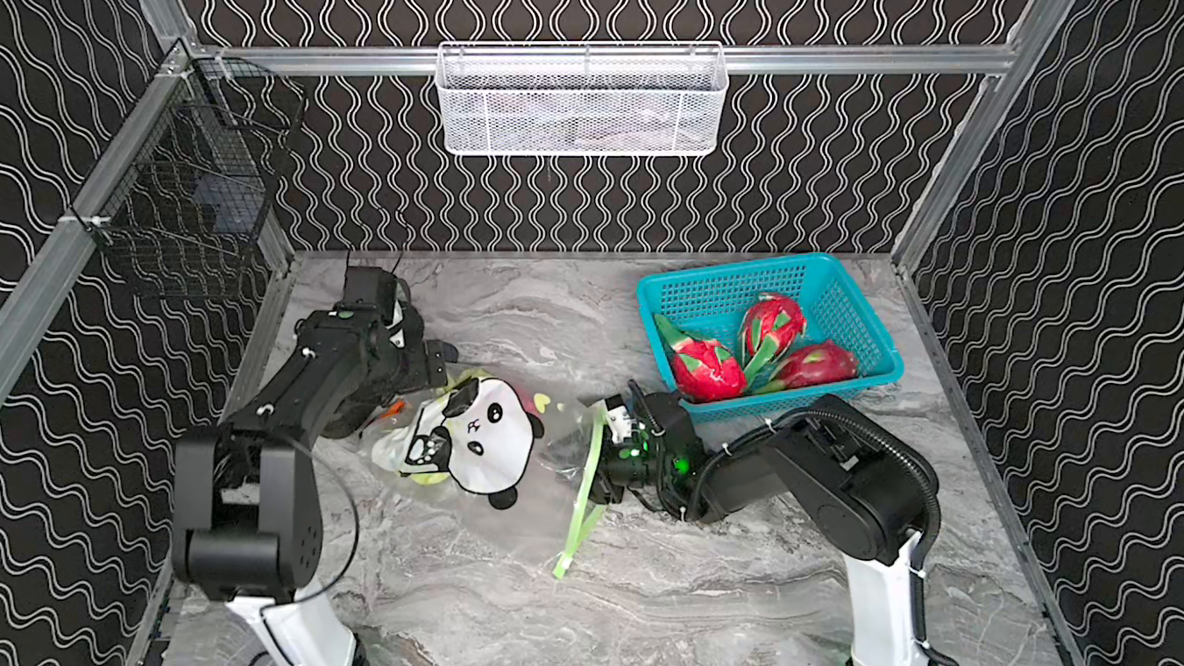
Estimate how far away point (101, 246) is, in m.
0.73
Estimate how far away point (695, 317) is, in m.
1.12
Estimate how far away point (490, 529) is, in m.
0.89
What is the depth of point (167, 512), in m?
0.94
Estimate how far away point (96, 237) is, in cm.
72.2
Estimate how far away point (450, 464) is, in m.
0.92
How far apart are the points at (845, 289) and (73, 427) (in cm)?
108.2
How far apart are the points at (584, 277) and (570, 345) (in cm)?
15.9
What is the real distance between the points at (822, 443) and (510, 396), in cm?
42.5
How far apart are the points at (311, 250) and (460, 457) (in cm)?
60.2
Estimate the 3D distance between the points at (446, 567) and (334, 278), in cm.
58.9
